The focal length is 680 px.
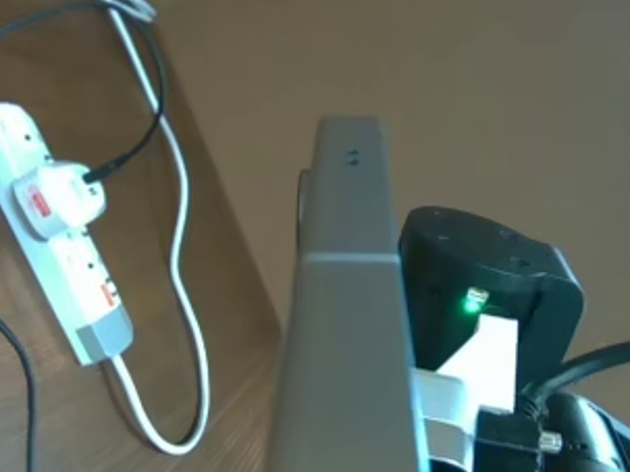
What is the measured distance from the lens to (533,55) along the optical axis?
31.83 inches

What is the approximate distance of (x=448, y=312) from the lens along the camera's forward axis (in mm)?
231

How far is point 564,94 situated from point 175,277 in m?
0.502

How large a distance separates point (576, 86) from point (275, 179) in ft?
1.284

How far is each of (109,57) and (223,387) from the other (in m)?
0.376

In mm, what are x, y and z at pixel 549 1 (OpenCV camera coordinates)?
(276, -273, 795)

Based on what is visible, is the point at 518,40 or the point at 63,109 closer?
the point at 63,109

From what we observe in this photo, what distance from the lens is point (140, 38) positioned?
0.836 metres

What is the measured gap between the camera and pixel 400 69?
2.764 ft

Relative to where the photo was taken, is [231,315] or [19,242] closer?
[19,242]

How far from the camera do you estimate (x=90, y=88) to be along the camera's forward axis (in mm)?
687

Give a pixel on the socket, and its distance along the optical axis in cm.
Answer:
(82, 279), 51.4 cm

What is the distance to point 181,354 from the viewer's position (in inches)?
25.87

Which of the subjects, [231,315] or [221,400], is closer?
[221,400]

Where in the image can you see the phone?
[346, 410]

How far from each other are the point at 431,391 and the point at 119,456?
427 mm

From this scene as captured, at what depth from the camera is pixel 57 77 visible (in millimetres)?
638

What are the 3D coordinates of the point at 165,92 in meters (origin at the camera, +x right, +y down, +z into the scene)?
(-0.182, -0.174, 0.850)

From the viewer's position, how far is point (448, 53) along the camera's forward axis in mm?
828
